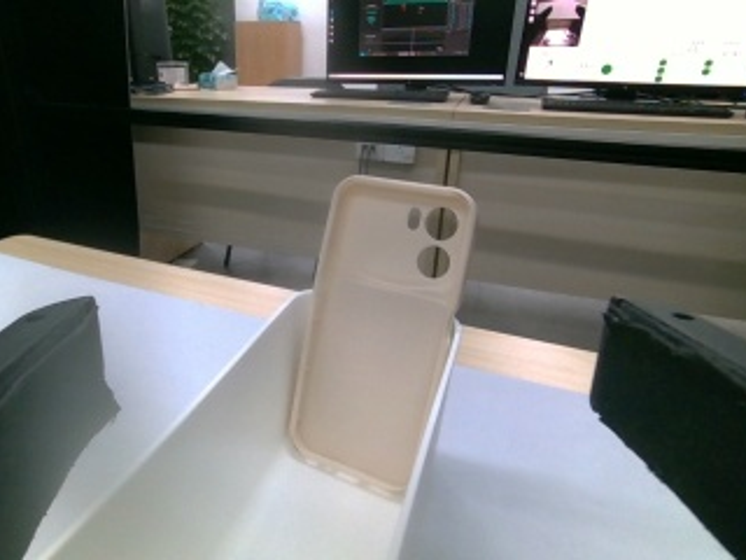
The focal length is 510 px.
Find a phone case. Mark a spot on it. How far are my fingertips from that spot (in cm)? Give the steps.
Where the fingertips would meet: pixel (342, 308), depth ≈ 11.2 cm
Phone case: pixel (399, 225), depth ≈ 28.0 cm
Ahead = object depth − fingertip depth = 28.0 − 11.2 = 16.8 cm
Right of the fingertips ≈ 4.5 cm
Down from the fingertips ≈ -3.6 cm
Distance = √(ahead² + right² + down²) = √(16.8² + 4.5² + (-3.6)²) = 17.8 cm
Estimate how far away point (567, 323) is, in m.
1.663
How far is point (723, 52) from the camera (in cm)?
131.8
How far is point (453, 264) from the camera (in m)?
0.267
